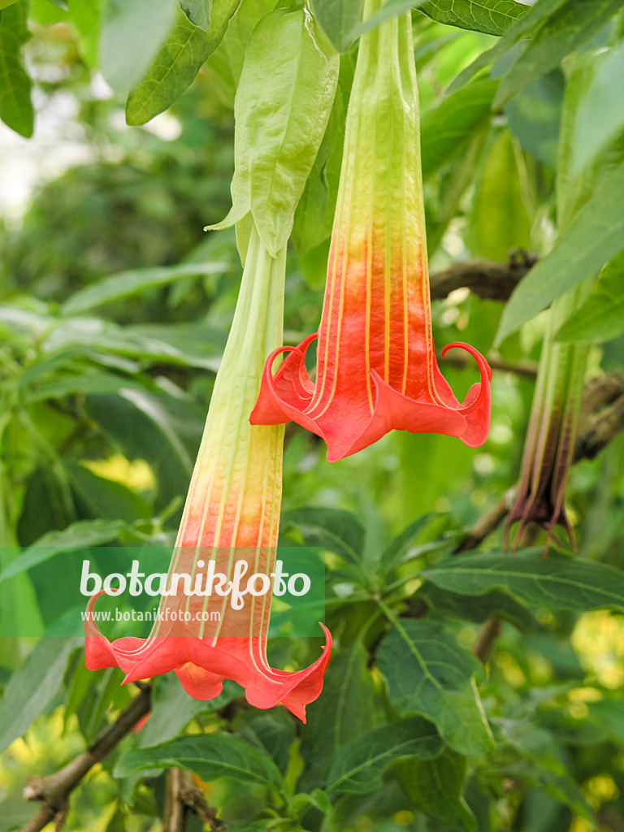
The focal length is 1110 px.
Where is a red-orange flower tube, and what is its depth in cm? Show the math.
Location: (226, 529)
Opposite edges: (205, 699), (255, 230)
Apparent size = sqrt((255 - 205)**2 + (699 - 230)**2) = 472 px
True size ~ 14.8 cm
Distance from the camera = focal length * true size / apparent size = 1110 * 14.8 / 472 = 34.8 cm
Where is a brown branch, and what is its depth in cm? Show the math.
Location: (483, 277)
Opposite edges: (431, 287), (534, 264)
Apparent size = sqrt((534 - 431)**2 + (287 - 264)**2) = 106 px
True size ~ 5.5 cm
Distance from the camera = focal length * true size / apparent size = 1110 * 5.5 / 106 = 57.6 cm
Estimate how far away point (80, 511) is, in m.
0.67
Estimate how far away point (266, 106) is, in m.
0.36
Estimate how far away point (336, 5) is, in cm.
32.5
